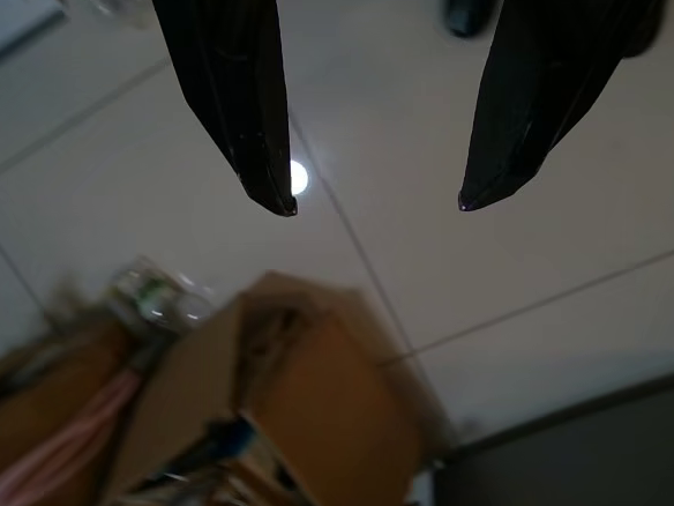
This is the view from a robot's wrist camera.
Compared with the point at <353, 201>, is the point at <1, 305> farther from the camera? (yes/no)

yes

Looking at this photo, is the point at <326, 170> or the point at <514, 419> farther from where the picture was taken?

point at <514, 419>

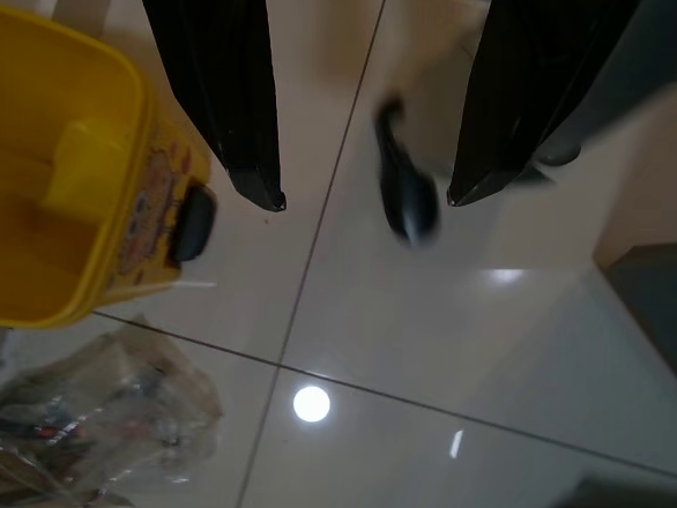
Compared with the point at <245, 185>, is the point at <455, 181> farther from the camera? (yes/no)

yes

Looking at this photo, is the point at <462, 177> or the point at <589, 25> farther from where the picture was taken?

point at <462, 177>

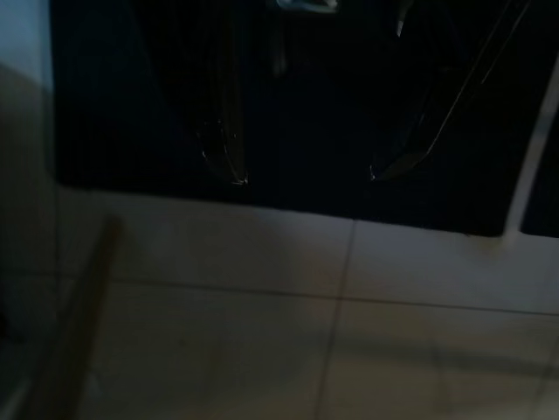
Compared with the point at <469, 66>, is the point at <218, 171> farther from the camera? (yes/no)

yes

Looking at this photo, is the point at <189, 59> or the point at <285, 55> farther from where the picture was taken?

point at <285, 55>

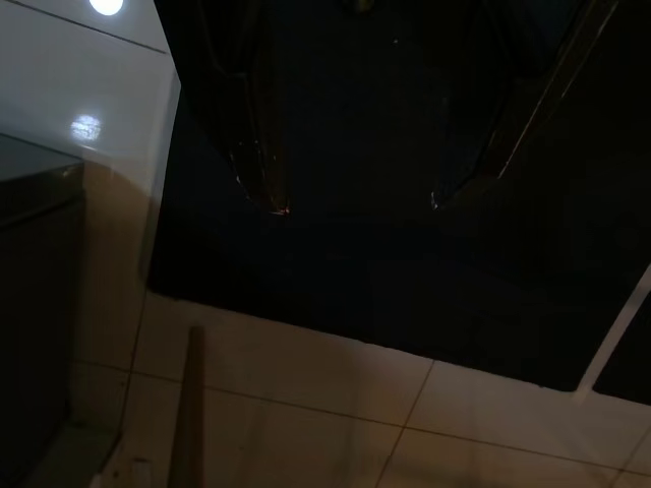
Compared with the point at <366, 120>, is the point at <613, 321> farther from the camera? (yes/no)

yes

Looking at this photo, is the point at <592, 392> or the point at <358, 106> farther from where the picture was taken?

point at <592, 392>

